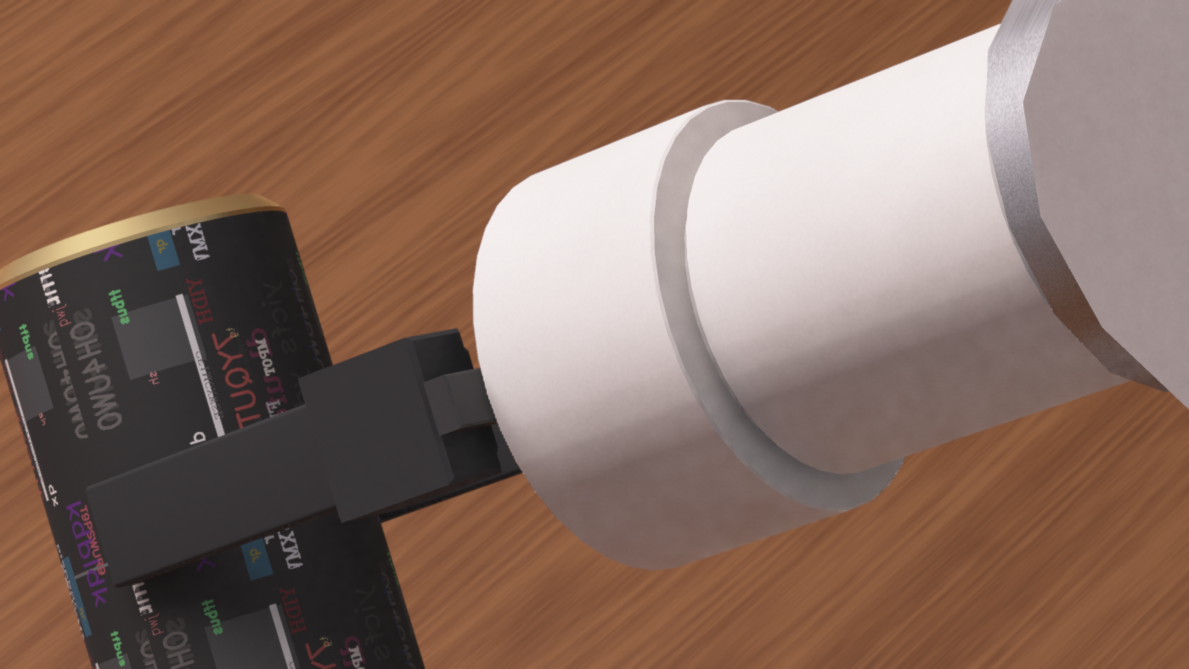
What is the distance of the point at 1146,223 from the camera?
81.0 cm

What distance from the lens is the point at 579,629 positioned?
1.46 m

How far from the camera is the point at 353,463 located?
91.0 cm

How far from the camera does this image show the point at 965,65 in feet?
2.81

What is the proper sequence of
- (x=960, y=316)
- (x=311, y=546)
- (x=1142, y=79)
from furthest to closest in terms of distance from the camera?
(x=311, y=546) → (x=960, y=316) → (x=1142, y=79)

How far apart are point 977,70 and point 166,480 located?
19.9 centimetres

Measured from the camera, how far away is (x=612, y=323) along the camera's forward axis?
88.3 centimetres

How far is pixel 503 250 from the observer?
907mm

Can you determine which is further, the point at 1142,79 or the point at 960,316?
the point at 960,316

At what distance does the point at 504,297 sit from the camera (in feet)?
2.96

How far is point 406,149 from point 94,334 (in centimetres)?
69.4

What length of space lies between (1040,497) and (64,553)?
22.78 inches

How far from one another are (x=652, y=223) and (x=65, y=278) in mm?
150

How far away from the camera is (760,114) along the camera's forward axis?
91.9cm

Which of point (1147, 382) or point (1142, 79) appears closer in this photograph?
point (1142, 79)

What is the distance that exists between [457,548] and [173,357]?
1.737 ft

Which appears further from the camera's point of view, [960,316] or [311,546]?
[311,546]

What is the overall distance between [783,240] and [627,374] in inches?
1.59

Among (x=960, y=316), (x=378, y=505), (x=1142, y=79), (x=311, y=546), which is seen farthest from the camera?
(x=311, y=546)

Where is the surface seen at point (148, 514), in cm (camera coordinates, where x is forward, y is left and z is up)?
(95.6, 8.9, -3.6)

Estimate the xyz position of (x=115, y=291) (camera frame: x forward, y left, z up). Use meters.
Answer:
(0.970, 0.097, 0.009)

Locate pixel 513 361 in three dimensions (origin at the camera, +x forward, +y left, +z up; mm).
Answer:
(897, 15, -5)

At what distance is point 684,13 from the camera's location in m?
1.72
